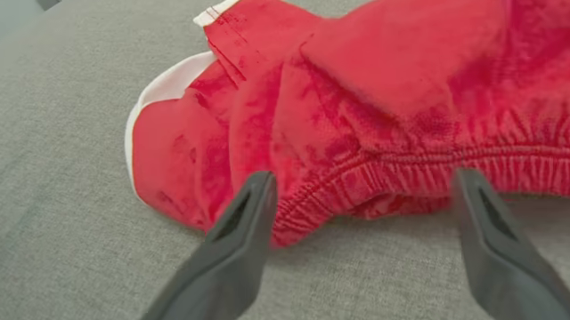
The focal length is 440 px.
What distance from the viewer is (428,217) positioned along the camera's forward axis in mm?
178

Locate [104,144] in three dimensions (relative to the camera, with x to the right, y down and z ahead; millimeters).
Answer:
(-113, -10, 295)

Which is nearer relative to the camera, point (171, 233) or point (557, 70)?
point (557, 70)

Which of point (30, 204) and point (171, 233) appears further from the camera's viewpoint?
point (30, 204)

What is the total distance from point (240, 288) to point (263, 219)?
17 mm

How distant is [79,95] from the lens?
35.3 cm

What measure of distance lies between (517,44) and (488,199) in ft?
0.249

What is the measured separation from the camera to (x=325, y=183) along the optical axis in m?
0.160

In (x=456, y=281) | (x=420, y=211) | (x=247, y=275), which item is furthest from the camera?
(x=420, y=211)

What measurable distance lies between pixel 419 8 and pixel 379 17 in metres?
0.016

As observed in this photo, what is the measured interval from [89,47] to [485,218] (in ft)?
1.341

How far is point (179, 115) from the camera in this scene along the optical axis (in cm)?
21.6

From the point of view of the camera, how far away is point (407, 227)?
0.179 meters

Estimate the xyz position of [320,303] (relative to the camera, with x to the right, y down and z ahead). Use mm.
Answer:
(14, 57, 174)

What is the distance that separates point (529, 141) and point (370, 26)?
0.073 metres

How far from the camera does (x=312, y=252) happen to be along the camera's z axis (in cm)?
18.8

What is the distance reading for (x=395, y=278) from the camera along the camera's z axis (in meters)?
0.168

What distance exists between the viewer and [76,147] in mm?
305

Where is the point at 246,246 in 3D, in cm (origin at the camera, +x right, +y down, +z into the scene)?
(-0.7, 1.7, 8.9)

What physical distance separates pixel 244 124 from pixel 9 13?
1.119 meters

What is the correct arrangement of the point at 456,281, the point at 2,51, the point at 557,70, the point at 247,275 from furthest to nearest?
1. the point at 2,51
2. the point at 456,281
3. the point at 557,70
4. the point at 247,275

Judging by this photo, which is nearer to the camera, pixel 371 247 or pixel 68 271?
pixel 371 247

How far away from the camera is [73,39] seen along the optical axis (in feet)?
1.459
